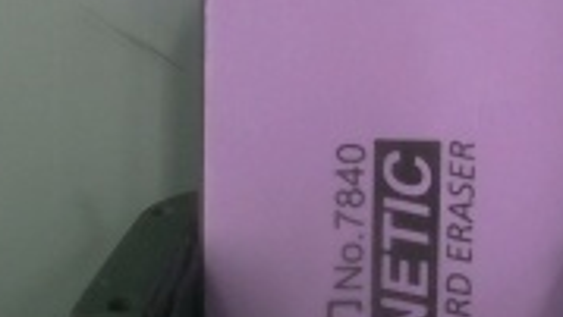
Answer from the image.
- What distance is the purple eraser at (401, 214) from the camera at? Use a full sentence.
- The camera sees the purple eraser at (401, 214) at a depth of 3.1 inches.
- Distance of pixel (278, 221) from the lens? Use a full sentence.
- In camera coordinates, pixel (278, 221) has a depth of 3.0 inches.
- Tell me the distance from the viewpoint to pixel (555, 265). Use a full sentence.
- From the look of it, pixel (555, 265) is 3.1 inches from the camera.
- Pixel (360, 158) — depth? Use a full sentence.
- Seen from the camera, pixel (360, 158) lies at a depth of 3.1 inches.
